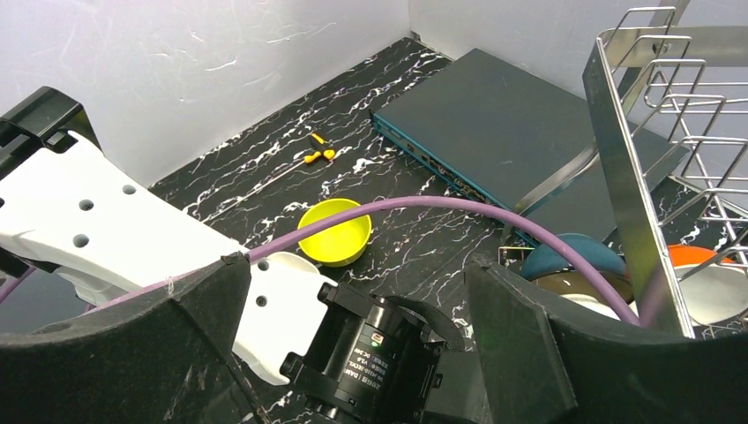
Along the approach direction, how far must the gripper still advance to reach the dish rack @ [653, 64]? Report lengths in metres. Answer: 0.170 m
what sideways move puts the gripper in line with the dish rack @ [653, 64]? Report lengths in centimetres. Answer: 20.8 cm right
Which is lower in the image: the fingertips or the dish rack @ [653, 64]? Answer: the fingertips
